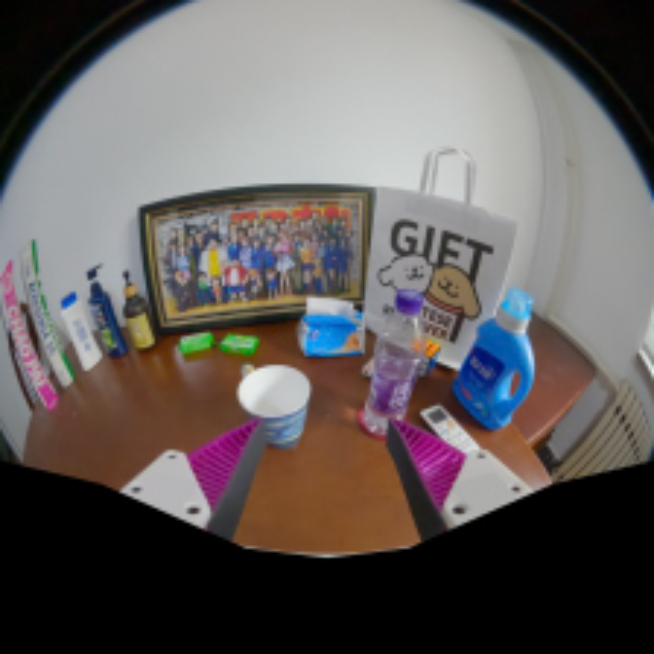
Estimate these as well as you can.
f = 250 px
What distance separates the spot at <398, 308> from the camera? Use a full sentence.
The distance from the camera to the spot at <398, 308> is 276 millimetres.
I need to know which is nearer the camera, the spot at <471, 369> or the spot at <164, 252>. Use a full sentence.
Between the spot at <471, 369> and the spot at <164, 252>, the one that comes first in depth is the spot at <471, 369>.
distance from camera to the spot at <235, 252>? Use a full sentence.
Measured from the camera, the spot at <235, 252> is 568 millimetres away.
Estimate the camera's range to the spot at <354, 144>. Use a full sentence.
Relative to the camera, the spot at <354, 144> sits at a depth of 561 millimetres.
